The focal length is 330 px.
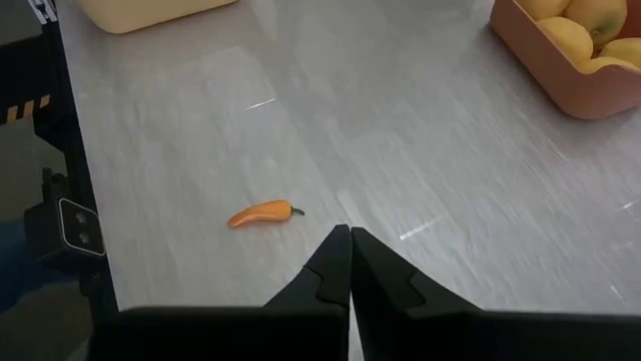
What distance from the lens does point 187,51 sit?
0.372 meters

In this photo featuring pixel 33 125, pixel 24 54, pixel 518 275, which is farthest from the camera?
pixel 24 54

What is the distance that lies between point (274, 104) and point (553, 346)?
330 millimetres

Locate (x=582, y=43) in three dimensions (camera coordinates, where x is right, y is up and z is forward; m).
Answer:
(0.261, 0.141, 0.324)

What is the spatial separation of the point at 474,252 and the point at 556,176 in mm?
121

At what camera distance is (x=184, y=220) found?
282 millimetres

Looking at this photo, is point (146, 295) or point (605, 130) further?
point (605, 130)

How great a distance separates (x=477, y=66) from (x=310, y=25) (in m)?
0.204

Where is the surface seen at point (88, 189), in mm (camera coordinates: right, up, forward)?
(-213, -5, 292)

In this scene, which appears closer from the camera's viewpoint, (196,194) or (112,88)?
(196,194)

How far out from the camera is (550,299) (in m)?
0.260

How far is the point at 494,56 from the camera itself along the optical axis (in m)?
0.381

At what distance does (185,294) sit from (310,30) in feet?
1.051

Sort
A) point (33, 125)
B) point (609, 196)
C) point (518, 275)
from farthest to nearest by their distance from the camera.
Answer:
point (33, 125)
point (609, 196)
point (518, 275)

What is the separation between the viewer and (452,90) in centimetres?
35.6

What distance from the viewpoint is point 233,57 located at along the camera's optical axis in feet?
1.215

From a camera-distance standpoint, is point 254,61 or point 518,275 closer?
point 518,275

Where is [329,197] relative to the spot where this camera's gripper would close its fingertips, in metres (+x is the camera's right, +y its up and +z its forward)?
(-0.005, 0.006, 0.187)

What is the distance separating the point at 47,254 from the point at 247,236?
0.457ft

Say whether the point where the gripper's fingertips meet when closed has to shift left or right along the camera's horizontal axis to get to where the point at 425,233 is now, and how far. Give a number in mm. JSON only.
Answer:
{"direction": "right", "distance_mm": 78}

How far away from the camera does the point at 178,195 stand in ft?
0.958

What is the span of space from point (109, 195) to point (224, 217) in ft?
0.354

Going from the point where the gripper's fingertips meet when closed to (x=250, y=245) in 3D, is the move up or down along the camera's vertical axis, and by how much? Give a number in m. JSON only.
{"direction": "down", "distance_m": 0.033}

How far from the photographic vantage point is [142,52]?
37.0cm

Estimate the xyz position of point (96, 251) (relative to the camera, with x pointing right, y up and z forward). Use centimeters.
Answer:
(-18.0, -5.4, 25.6)

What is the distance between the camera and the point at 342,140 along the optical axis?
32.3cm

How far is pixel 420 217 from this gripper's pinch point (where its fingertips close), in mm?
196
